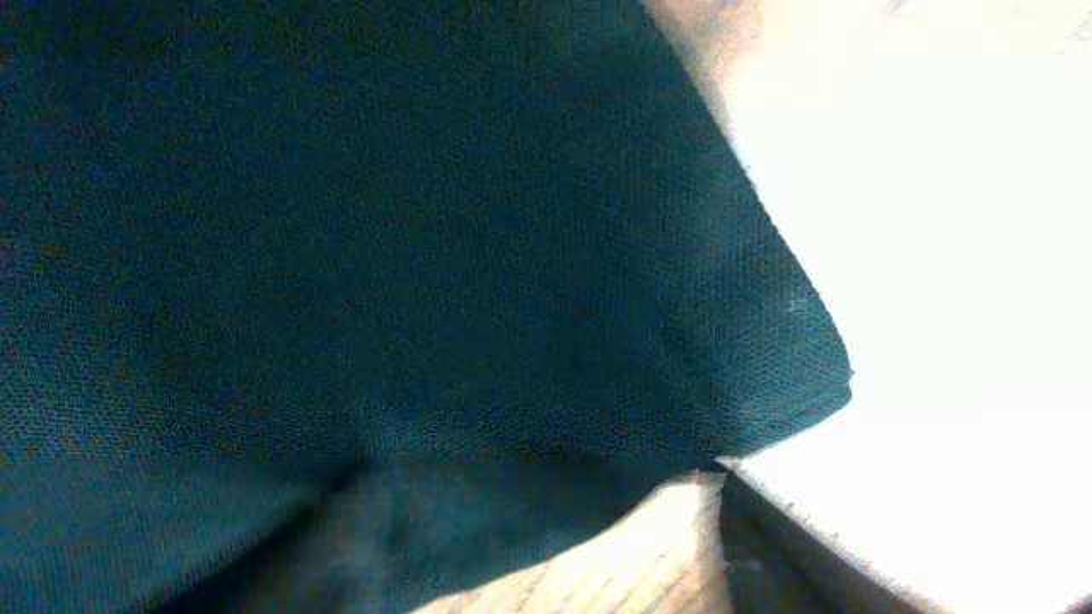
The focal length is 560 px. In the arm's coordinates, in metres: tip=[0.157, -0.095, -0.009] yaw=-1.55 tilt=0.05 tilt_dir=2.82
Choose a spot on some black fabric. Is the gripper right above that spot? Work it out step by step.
Black fabric: at (393, 244)
Going straight down, the gripper lands at: (540, 480)
Gap right in the picture ~ -0.021 m
Gap up in the picture ~ 0.045 m
Picture right, in the arm's axes = (cos(yaw), sin(yaw)) = (cos(-1.55), sin(-1.55)) = (0.021, -1.000)
Picture up, in the arm's axes = (-sin(yaw), cos(yaw)) = (1.000, 0.021)
Move = gap right * picture right + gap up * picture up = -0.021 * (0.021, -1.000) + 0.045 * (1.000, 0.021) = (0.045, 0.022) m
New position = tip + move = (0.157, -0.095) + (0.045, 0.022) = (0.202, -0.073) m
Distance to move = sqrt(0.045**2 + 0.022**2) = 0.050 m
Lined up (within 0.02 m)? 0.050 >= 0.02, so no
